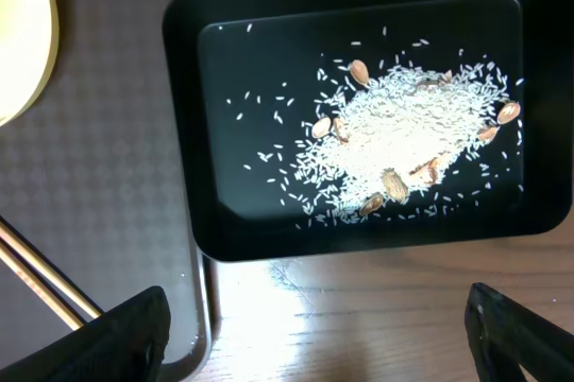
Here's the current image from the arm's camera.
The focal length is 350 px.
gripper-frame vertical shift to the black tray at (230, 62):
50 mm up
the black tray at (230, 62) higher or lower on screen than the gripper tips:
higher
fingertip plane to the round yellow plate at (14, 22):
212 mm
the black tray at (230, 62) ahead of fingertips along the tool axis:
209 mm
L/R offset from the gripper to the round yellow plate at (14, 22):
224 mm to the left
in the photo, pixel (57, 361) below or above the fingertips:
below
